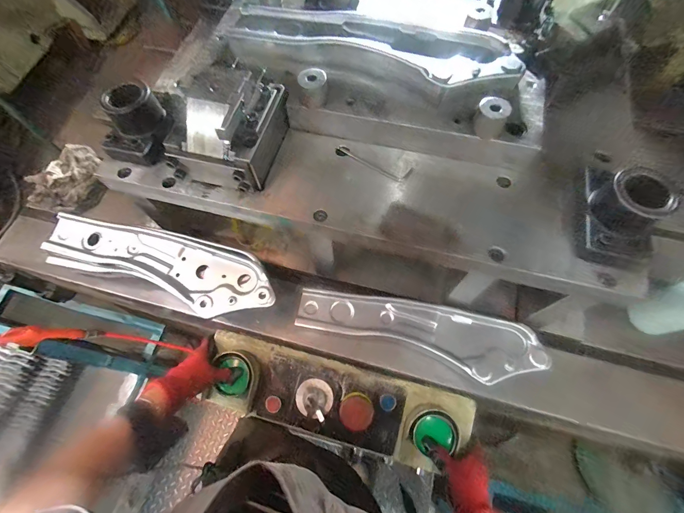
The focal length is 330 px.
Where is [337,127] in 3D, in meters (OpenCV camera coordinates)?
(-0.008, -0.198, 0.512)

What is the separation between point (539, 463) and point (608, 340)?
1105 mm

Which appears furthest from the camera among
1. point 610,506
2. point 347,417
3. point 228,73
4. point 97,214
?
point 610,506

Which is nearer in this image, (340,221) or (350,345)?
(340,221)

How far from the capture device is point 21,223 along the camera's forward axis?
72.4cm

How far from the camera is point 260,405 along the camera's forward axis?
1.972 ft

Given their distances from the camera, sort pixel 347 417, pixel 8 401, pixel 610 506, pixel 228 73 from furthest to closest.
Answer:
pixel 610 506
pixel 8 401
pixel 347 417
pixel 228 73

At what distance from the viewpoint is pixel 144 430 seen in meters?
0.449

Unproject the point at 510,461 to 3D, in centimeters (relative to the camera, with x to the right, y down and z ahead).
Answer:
(75.6, 92.2, 146.3)

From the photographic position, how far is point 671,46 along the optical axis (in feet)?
2.509

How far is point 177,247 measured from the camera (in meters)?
0.577

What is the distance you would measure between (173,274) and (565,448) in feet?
5.685

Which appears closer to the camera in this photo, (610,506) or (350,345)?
(350,345)

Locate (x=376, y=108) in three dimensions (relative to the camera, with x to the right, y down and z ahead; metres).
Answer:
(0.050, -0.217, 0.493)

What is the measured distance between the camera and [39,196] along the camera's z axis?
0.743m

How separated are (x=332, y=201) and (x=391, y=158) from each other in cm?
11.3

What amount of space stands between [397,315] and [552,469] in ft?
4.576

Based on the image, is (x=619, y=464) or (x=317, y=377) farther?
(x=619, y=464)

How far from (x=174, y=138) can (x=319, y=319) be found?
0.376 meters

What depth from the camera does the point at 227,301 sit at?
538mm

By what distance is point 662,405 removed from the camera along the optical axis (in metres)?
0.670

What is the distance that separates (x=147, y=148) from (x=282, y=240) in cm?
26.5

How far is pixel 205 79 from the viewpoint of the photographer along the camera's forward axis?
447 millimetres
